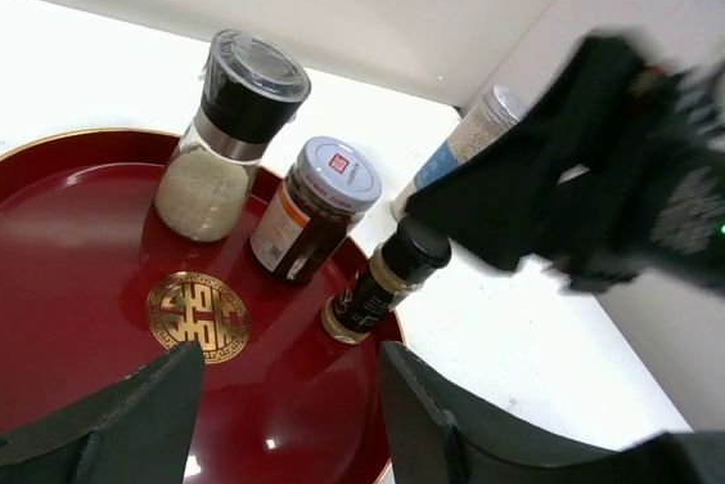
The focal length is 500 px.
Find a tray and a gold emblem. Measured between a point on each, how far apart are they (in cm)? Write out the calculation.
Tray: at (52, 283), depth ≈ 29.2 cm
Gold emblem: at (192, 308), depth ≈ 32.9 cm
Gap across the image ≈ 7.6 cm
Depth gap = 32.9 − 29.2 = 3.7 cm
Straight-line distance = √(gap across the image² + depth gap²) = √(7.6² + 3.7²) = 8.5 cm
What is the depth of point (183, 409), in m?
0.131
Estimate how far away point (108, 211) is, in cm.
34.2
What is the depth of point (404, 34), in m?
0.671
